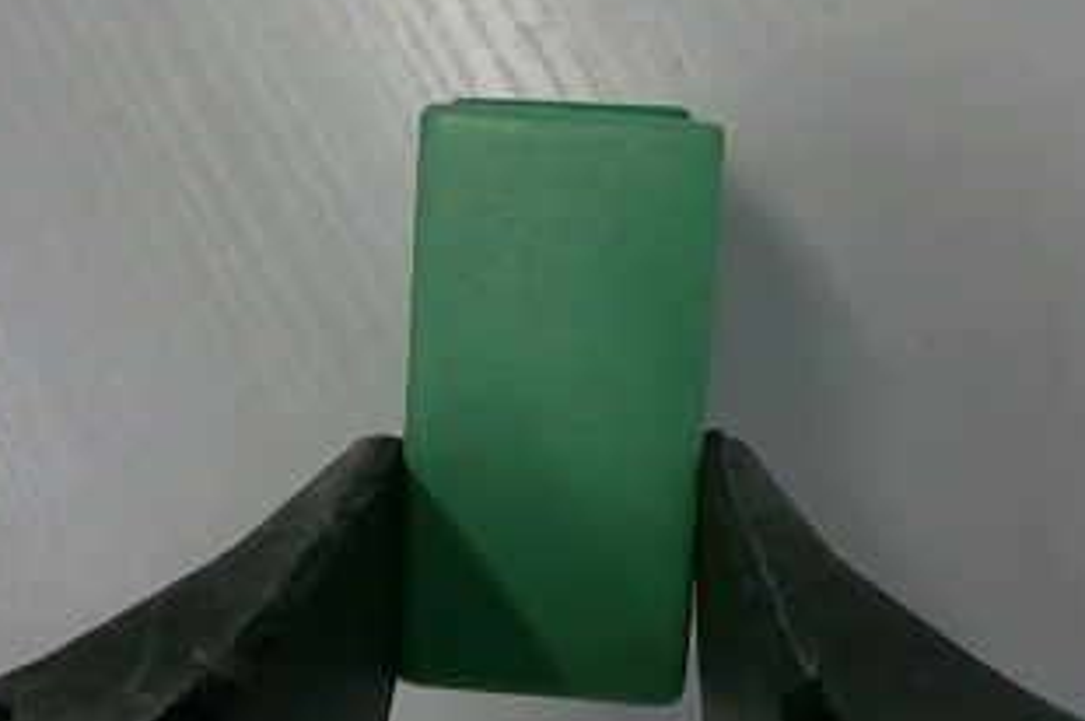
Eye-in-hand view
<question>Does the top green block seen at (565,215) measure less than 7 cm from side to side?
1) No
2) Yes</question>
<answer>2)</answer>
